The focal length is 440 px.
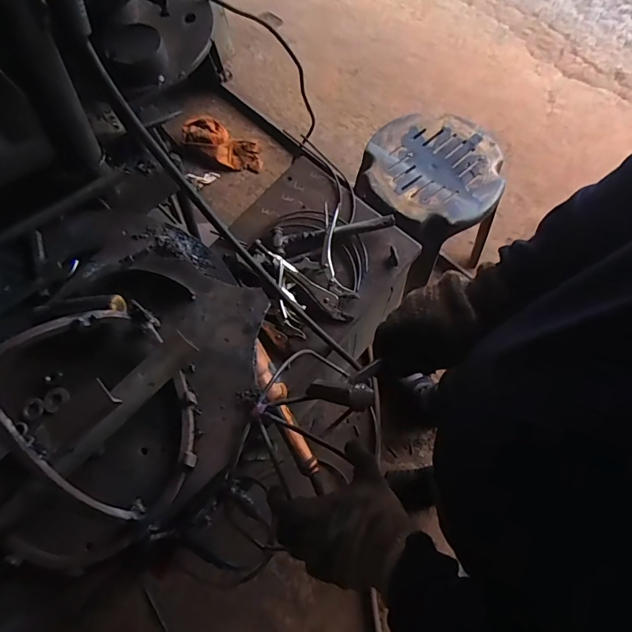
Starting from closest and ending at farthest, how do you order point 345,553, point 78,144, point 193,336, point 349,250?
point 345,553, point 193,336, point 78,144, point 349,250

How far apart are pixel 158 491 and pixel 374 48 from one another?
1965 mm

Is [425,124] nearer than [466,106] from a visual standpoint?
Yes

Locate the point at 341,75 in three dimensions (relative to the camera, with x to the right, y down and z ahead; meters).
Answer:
(0.100, -0.949, 1.755)

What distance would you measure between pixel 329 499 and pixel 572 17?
255.4 cm

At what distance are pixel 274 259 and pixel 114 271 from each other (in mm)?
345

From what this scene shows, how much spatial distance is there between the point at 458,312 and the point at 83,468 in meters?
0.398

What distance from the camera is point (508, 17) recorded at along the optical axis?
203.6 centimetres

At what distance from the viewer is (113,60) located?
0.553 metres

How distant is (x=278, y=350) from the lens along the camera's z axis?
815 mm

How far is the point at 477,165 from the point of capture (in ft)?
3.392

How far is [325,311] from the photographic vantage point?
2.674ft

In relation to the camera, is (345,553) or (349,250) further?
(349,250)

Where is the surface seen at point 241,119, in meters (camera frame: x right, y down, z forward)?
(-0.274, -0.722, 1.638)

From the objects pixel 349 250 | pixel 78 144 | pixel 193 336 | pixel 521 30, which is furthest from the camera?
pixel 521 30

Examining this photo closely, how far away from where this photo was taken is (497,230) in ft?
4.863

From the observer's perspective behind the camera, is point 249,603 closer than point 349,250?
No

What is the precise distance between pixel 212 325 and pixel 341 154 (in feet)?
4.261

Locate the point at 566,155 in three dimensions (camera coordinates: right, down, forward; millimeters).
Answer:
(951, -607, 1687)

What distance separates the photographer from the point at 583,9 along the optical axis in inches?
82.69

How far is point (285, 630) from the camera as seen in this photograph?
1.123 meters

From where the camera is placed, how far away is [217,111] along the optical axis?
65.86 inches

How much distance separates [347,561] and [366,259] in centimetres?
55.1
